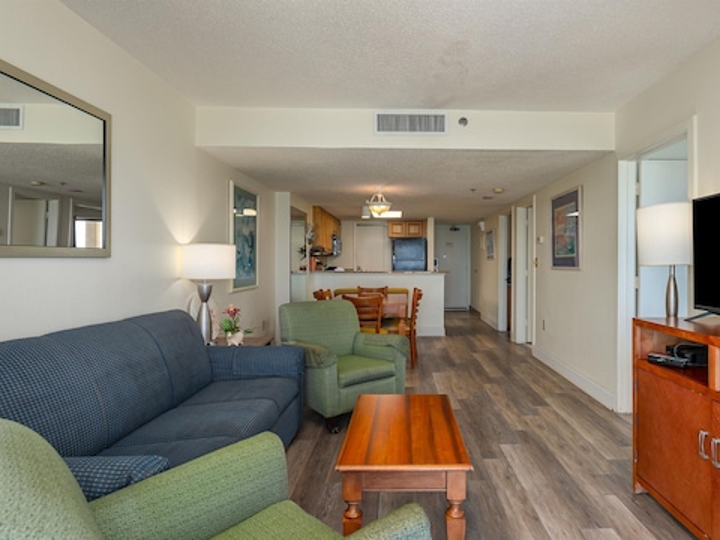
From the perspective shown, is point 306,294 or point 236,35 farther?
point 306,294

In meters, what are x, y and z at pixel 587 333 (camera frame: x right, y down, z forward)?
(2.16, 0.61, 3.71)

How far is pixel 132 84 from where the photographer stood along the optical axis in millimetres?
2708

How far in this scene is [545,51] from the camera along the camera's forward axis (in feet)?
7.67

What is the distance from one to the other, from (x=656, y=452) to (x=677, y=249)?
101cm

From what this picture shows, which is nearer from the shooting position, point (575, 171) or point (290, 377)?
point (290, 377)

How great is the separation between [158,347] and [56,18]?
169 cm

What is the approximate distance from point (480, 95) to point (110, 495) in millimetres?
3092

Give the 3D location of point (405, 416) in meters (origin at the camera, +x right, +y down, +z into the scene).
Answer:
(0.24, 0.73, 2.06)

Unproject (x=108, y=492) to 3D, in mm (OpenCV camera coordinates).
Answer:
(-657, 590, 1167)

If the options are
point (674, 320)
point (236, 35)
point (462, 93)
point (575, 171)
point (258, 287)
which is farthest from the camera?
point (258, 287)

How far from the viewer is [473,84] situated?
2847mm

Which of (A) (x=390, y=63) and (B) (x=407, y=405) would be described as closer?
(B) (x=407, y=405)

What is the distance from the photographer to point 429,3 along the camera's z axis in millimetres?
1969

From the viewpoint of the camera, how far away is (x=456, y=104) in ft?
10.6

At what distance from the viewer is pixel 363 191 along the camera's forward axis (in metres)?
5.55

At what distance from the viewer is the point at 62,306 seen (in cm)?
217

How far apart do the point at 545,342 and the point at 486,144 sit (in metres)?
2.66

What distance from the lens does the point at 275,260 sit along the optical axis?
218 inches

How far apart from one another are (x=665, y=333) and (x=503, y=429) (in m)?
1.38

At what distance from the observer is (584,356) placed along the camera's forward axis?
3.76 metres

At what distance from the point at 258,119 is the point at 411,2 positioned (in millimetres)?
1869

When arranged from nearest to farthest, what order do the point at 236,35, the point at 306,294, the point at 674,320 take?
1. the point at 674,320
2. the point at 236,35
3. the point at 306,294
